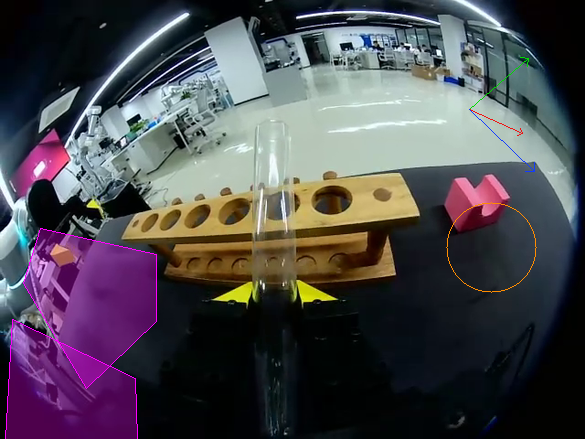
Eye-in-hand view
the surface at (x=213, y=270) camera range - 18cm.
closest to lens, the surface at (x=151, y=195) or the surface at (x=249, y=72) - The surface at (x=151, y=195).
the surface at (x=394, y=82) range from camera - 312cm.
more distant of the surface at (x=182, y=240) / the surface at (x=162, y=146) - The surface at (x=162, y=146).
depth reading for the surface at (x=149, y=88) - 425cm.
